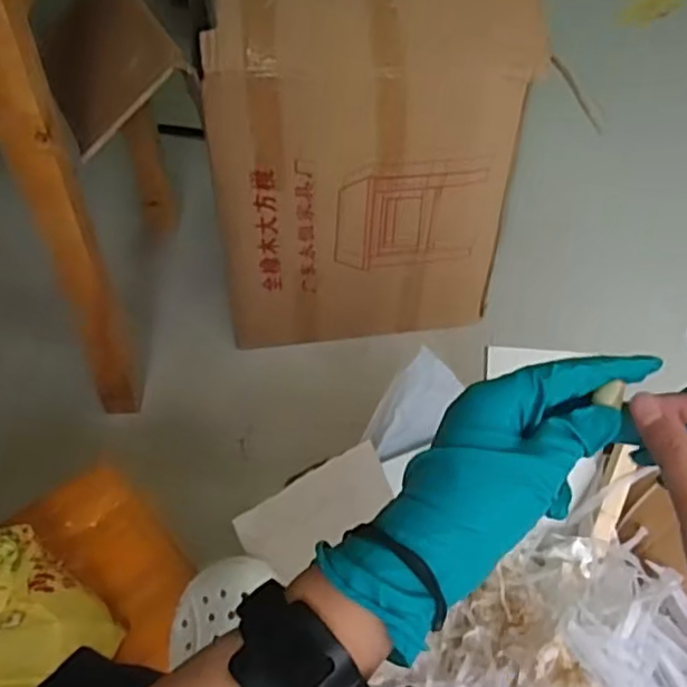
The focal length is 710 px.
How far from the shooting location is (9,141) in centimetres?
90.7

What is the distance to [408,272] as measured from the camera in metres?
1.306

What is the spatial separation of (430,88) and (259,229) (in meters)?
0.362

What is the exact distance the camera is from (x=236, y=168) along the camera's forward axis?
1.105 metres

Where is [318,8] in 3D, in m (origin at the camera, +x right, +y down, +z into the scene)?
(-0.030, -0.455, 1.008)

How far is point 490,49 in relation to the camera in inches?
39.73

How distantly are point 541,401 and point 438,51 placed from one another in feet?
2.675

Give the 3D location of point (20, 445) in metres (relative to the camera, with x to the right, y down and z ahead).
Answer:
(-0.561, 0.180, 1.305)

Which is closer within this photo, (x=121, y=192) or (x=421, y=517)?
(x=421, y=517)

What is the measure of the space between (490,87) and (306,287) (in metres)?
0.481

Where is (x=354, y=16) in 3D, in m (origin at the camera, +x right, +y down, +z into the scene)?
(0.019, -0.448, 1.009)

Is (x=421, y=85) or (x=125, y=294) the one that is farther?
(x=125, y=294)

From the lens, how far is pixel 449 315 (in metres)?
1.423

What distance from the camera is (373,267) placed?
1282 millimetres

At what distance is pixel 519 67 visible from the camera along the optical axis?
3.312ft

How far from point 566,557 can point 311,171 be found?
682mm

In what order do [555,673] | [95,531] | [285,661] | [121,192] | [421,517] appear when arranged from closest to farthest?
[285,661] < [421,517] < [555,673] < [95,531] < [121,192]

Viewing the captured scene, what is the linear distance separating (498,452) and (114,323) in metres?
0.995

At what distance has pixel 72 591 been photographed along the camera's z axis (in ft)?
2.563

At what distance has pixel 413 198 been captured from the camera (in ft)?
3.855

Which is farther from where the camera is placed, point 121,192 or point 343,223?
point 121,192

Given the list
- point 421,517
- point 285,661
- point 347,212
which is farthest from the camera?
point 347,212

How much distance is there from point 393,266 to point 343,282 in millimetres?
95
